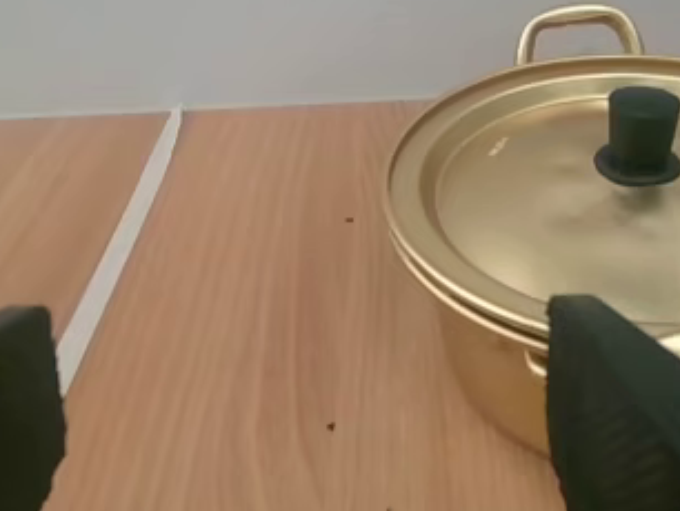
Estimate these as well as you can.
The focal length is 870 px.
Q: the spot at pixel (x=341, y=121) or the pot seen at (x=483, y=367) nearer to camera
Answer in a sentence.
A: The pot seen at (x=483, y=367) is the nearer one.
Q: How far into the scene is the knob seen at (x=641, y=132), counting from the camera? Give it in inches. Tell me briefly.
A: 10.3 in, roughly.
Q: Camera-wise, the spot at pixel (x=334, y=101) or the spot at pixel (x=654, y=249), which is closer? Tell me briefly.
A: The spot at pixel (x=654, y=249), it seems.
